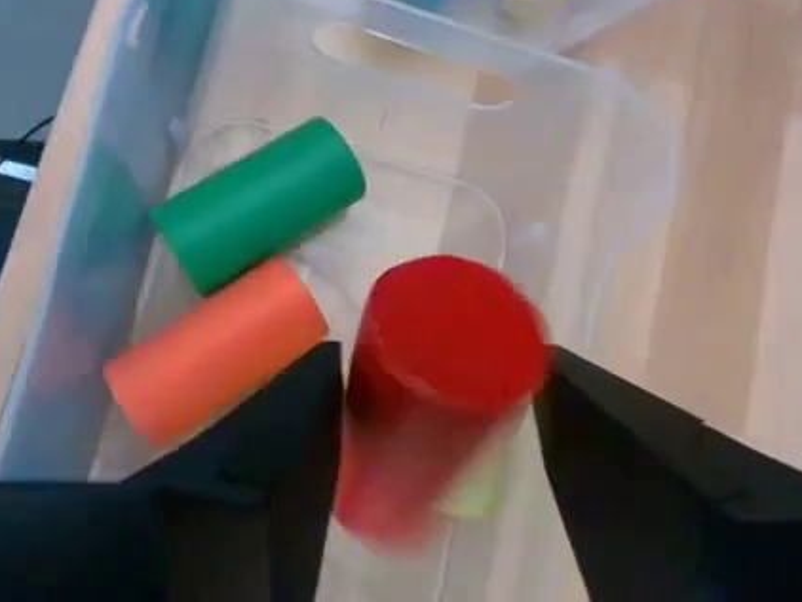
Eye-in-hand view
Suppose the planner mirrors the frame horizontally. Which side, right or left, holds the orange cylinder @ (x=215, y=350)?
right

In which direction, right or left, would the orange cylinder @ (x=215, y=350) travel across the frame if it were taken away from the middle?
left

